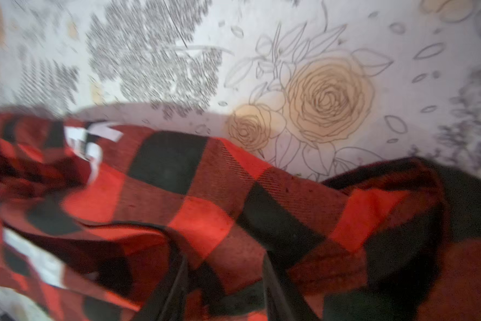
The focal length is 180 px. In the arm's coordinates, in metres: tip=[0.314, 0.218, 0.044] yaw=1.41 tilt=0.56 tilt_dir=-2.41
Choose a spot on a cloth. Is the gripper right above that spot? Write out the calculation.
Cloth: pixel (89, 199)
Where the gripper would land: (243, 235)
Error right in the image ≈ -0.081 m
Error up in the image ≈ 0.025 m
Image right, in the arm's axes = (cos(yaw), sin(yaw)) = (cos(1.41), sin(1.41)) = (0.160, 0.987)
Image up, in the arm's axes = (-sin(yaw), cos(yaw)) = (-0.987, 0.160)
Move = error right × image right + error up × image up = -0.081 × (0.160, 0.987) + 0.025 × (-0.987, 0.160) = (-0.038, -0.076) m
Target = tip + move = (0.314, 0.218) + (-0.038, -0.076) = (0.276, 0.142) m
Distance to move = √((-0.038)² + (-0.076)²) = 0.085 m
Lined up (within 0.02 m)? 0.085 ≥ 0.02, so no
